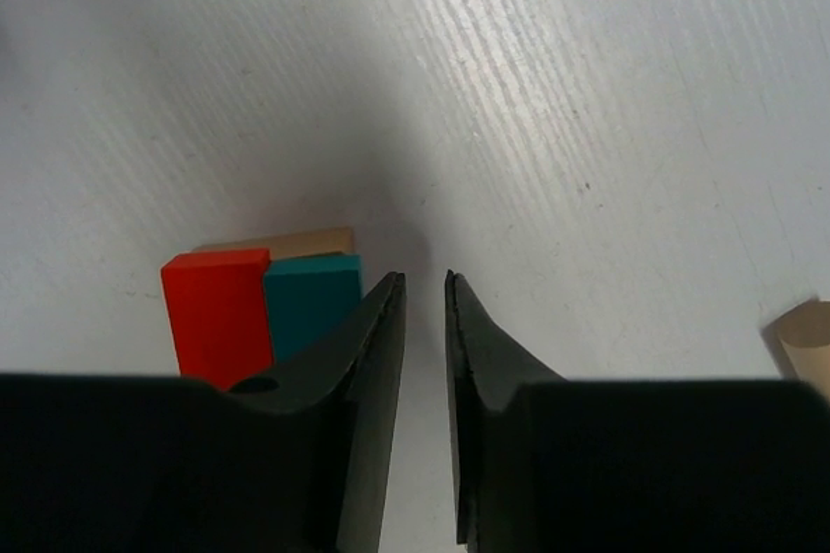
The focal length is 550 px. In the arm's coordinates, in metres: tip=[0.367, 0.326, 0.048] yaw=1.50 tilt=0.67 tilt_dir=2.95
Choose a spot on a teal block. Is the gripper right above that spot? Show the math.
Teal block: pixel (312, 293)
Where the gripper would land: (419, 255)
Offset right in the picture ~ -0.029 m
Offset up in the picture ~ 0.001 m
Picture right, in the arm's axes = (cos(yaw), sin(yaw)) = (cos(1.50), sin(1.50)) = (0.071, 0.997)
Picture up, in the arm's axes = (-sin(yaw), cos(yaw)) = (-0.997, 0.071)
Move = offset right * picture right + offset up * picture up = -0.029 * (0.071, 0.997) + 0.001 * (-0.997, 0.071) = (-0.003, -0.029) m
New position = tip + move = (0.367, 0.326) + (-0.003, -0.029) = (0.364, 0.297) m
Length of the move = sqrt((-0.003)**2 + (-0.029)**2) = 0.029 m
Lined up (within 0.02 m)? 0.029 >= 0.02, so no
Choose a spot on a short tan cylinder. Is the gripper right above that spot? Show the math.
Short tan cylinder: pixel (822, 336)
Where the gripper would land: (419, 255)
Offset right in the picture ~ 0.133 m
Offset up in the picture ~ -0.025 m
Picture right, in the arm's axes = (cos(yaw), sin(yaw)) = (cos(1.50), sin(1.50)) = (0.071, 0.997)
Picture up, in the arm's axes = (-sin(yaw), cos(yaw)) = (-0.997, 0.071)
Move = offset right * picture right + offset up * picture up = 0.133 * (0.071, 0.997) + (-0.025) * (-0.997, 0.071) = (0.034, 0.131) m
New position = tip + move = (0.367, 0.326) + (0.034, 0.131) = (0.401, 0.457) m
Length of the move = sqrt(0.034**2 + 0.131**2) = 0.135 m
Lined up (within 0.02 m)? 0.135 >= 0.02, so no
